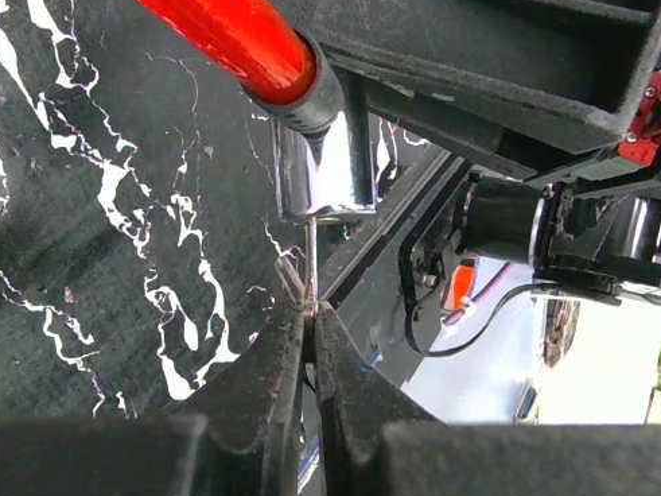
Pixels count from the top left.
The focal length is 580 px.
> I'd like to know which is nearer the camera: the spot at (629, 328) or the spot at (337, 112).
the spot at (337, 112)
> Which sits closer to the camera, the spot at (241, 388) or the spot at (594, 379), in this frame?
the spot at (241, 388)
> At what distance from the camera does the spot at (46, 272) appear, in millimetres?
168 mm
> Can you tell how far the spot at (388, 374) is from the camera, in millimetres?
407 mm
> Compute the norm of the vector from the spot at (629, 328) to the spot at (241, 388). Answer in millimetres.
3028 mm
